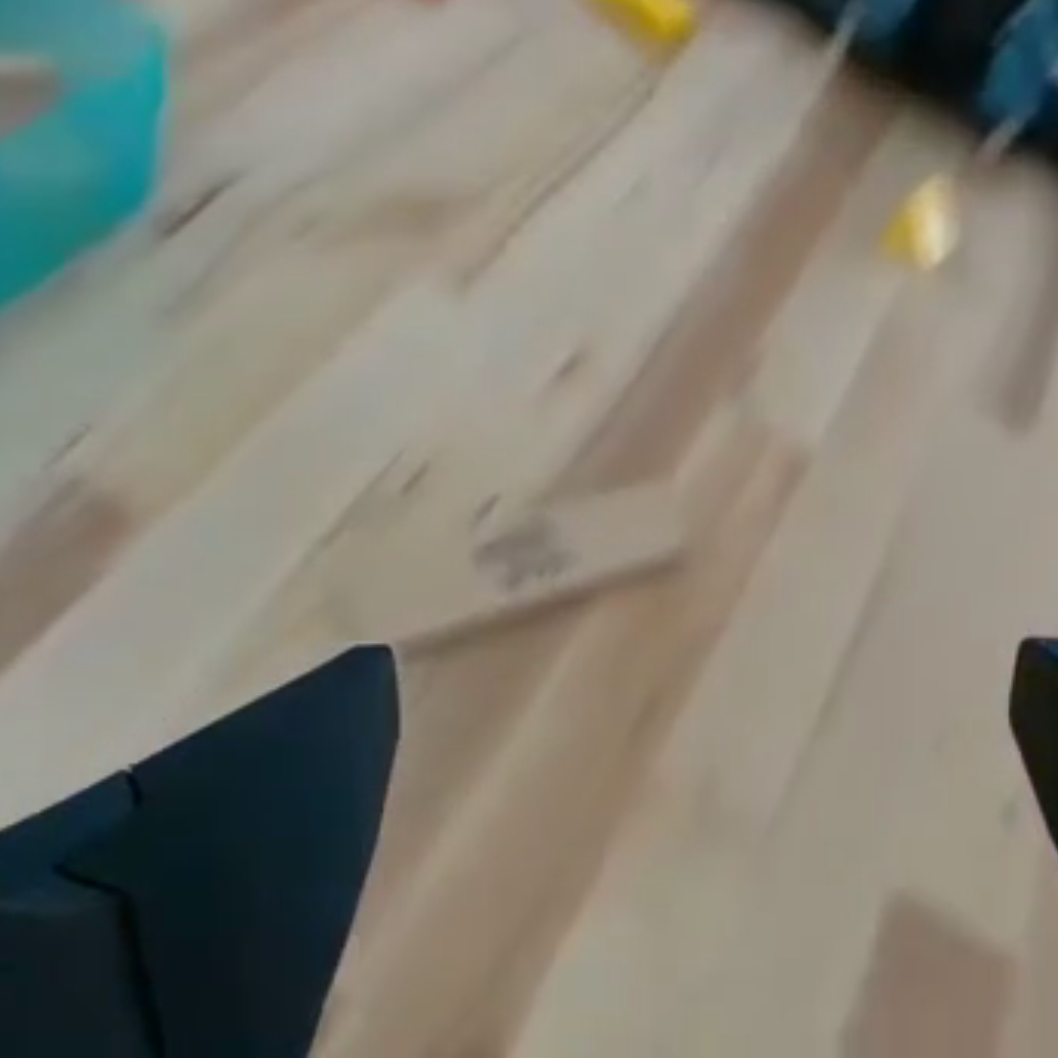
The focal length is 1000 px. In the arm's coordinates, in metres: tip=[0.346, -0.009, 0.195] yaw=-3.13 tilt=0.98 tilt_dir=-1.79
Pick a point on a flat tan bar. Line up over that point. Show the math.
Flat tan bar: pixel (529, 553)
Spot straight below the gripper: (414, 982)
Offset right in the image ≈ 0.021 m
Offset up in the image ≈ 0.131 m
Image right, in the arm's axes = (cos(yaw), sin(yaw)) = (cos(-3.13), sin(-3.13)) = (-1.000, -0.012)
Image up, in the arm's axes = (-sin(yaw), cos(yaw)) = (0.012, -1.000)
Move = offset right · image right + offset up · image up = 0.021 · (-1.000, -0.012) + 0.131 · (0.012, -1.000) = (-0.019, -0.131) m
Target = tip + move = (0.346, -0.009) + (-0.019, -0.131) = (0.327, -0.140) m
Length of the move = √((-0.019)² + (-0.131)²) = 0.132 m
Lined up before the move (within 0.02 m)? 0.132 ≥ 0.02, so no
